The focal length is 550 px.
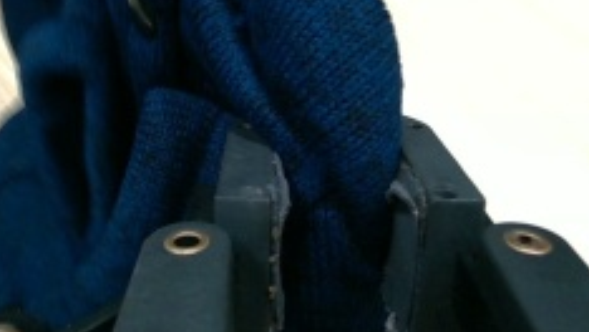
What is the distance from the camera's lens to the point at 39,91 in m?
0.13

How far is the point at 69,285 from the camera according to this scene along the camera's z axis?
210 mm

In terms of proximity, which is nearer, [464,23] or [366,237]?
[366,237]

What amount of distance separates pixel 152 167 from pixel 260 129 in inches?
0.94

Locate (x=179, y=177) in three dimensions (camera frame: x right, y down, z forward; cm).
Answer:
(-2.1, 0.2, 10.1)

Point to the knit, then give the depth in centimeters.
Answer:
(298, 74), 8.5 centimeters

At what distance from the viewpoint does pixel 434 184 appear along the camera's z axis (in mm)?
80

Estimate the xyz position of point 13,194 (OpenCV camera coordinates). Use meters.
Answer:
(-0.122, 0.013, 0.235)

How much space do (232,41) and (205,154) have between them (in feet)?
0.07

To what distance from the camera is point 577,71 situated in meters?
0.32

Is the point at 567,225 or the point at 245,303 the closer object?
the point at 245,303

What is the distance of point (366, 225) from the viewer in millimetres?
89

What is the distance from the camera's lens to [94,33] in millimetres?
127

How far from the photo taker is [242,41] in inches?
3.54

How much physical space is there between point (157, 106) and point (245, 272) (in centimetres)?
3.6

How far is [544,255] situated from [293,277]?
0.04 metres

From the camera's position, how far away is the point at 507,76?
0.32 meters

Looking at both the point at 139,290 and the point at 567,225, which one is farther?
the point at 567,225
